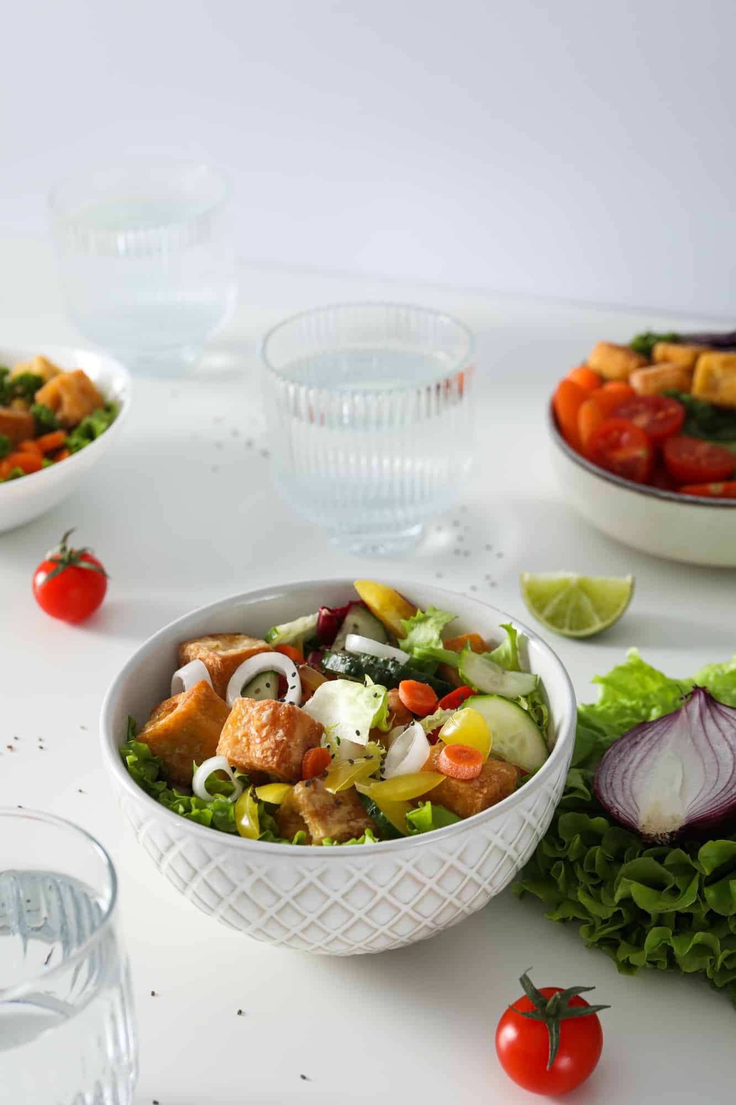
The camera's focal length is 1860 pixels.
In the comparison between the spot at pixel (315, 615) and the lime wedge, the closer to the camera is the spot at pixel (315, 615).
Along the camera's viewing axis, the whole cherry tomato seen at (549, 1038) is 544 millimeters out.
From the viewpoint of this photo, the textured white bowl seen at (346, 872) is 540 millimeters away.
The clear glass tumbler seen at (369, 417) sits 806 millimeters from the camera.
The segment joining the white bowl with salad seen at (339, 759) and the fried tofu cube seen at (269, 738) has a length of 26 millimeters.
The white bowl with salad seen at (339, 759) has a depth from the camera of 588 millimeters.
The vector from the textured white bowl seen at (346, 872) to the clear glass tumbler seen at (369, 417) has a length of 306 millimeters.
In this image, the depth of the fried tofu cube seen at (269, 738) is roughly 577 millimeters.
